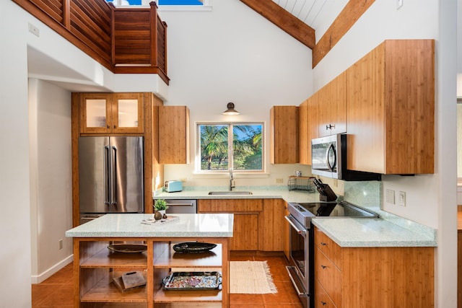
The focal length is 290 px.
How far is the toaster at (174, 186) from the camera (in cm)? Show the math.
Edge pixels: (164, 186), (182, 186)
Physical size ≈ 28.0 cm
Size in the image = 182 - 164 = 18 px
Distance from the camera = focal length × physical size / size in the image = 290 × 28.0 / 18 = 451.1 cm
